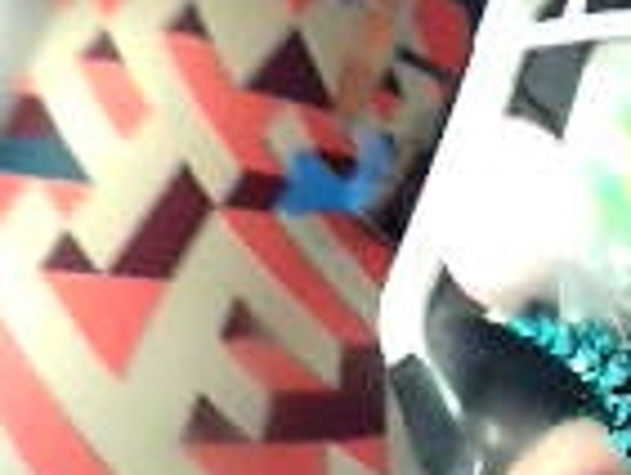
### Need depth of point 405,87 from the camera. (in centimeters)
It's roughly 227.5 centimeters from the lens.

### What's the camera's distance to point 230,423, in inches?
45.3 inches.

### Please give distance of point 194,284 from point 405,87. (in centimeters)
roughly 187.0 centimeters

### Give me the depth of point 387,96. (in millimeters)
Roughly 2268 millimeters from the viewpoint.

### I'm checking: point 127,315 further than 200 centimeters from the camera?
No

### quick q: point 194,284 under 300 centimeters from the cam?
Yes

